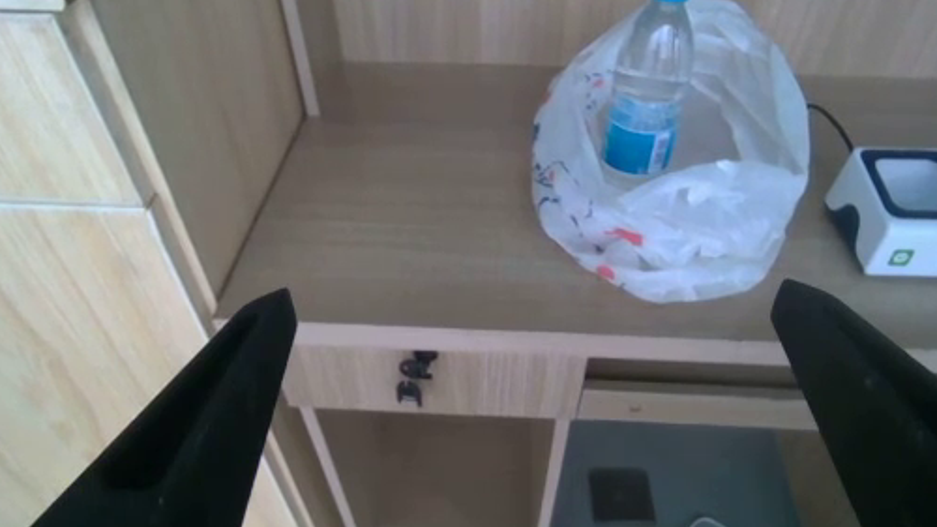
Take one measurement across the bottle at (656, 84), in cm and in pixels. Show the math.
Physical span ≈ 5.9 cm
Endpoints: (615, 77), (687, 90)
Span in the image = √((687 − 615)² + (90 − 77)²) = 73 px
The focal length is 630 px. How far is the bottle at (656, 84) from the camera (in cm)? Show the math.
Distance from the camera = focal length × physical span ÷ span in the image = 630 × 5.9 ÷ 73 = 50.9 cm
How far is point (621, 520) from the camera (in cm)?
110.4
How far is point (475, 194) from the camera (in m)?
0.614
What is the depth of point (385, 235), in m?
0.576
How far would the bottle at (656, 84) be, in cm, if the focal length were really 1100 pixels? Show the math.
Distance from the camera = focal length × physical span ÷ span in the image = 1100 × 5.9 ÷ 73 = 88.9 cm
